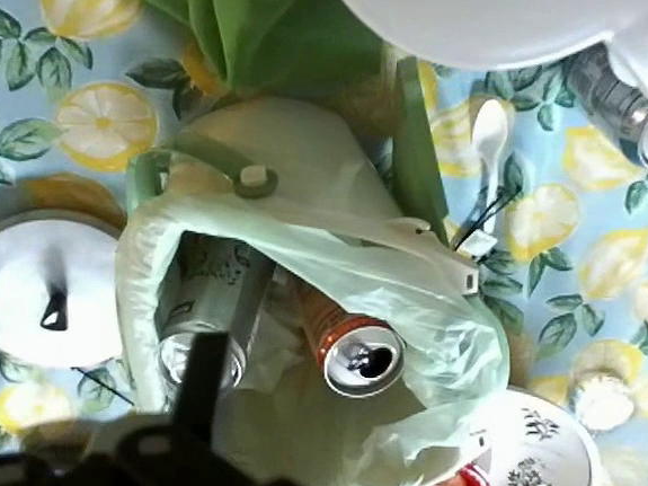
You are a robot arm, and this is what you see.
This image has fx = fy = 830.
Query: Which is nearer to the camera, would you say: the white bowl at x=552, y=460 or the pale green bag at x=468, y=332? Format: JSON
Result: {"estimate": "pale green bag"}
Query: Find the distance between the point at x=629, y=2 and the camera. Answer in millimeters. Format: JSON
Result: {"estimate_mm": 304}
Query: Please tell me the depth of the orange-red can at x=355, y=348 as seen from the camera. Answer in millimeters. Format: JSON
Result: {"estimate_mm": 512}
